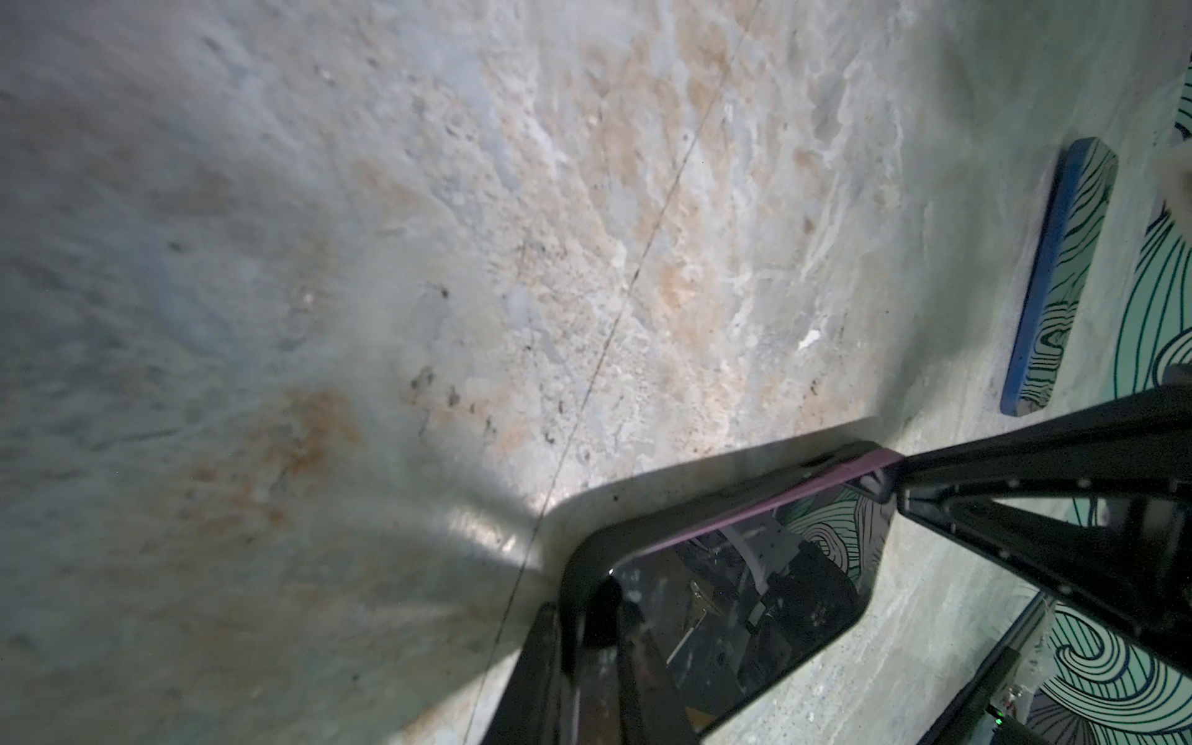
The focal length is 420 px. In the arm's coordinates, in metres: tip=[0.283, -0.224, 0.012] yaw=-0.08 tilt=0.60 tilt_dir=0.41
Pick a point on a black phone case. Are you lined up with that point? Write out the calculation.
Black phone case: at (581, 560)
Going straight down, the gripper lands at: (583, 625)
Gap right in the image ≈ 0.003 m
Gap up in the image ≈ 0.012 m
Image right, in the arm's axes = (cos(yaw), sin(yaw)) = (cos(-0.08), sin(-0.08)) = (0.997, -0.080)
Image up, in the arm's axes = (-sin(yaw), cos(yaw)) = (0.080, 0.997)
Move = gap right × image right + gap up × image up = 0.003 × (0.997, -0.080) + 0.012 × (0.080, 0.997) = (0.004, 0.012) m
Target = tip + move = (0.283, -0.224) + (0.004, 0.012) = (0.287, -0.212) m
Distance to move = √(0.004² + 0.012²) = 0.013 m
Lined up (within 0.02 m)? 0.013 < 0.02, so yes
